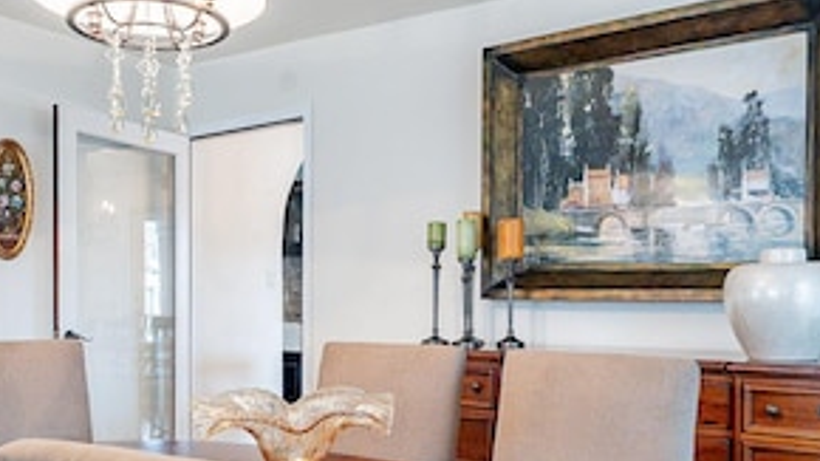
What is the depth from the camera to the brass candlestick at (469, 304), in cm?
325.0
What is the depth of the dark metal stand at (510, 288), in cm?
316.0
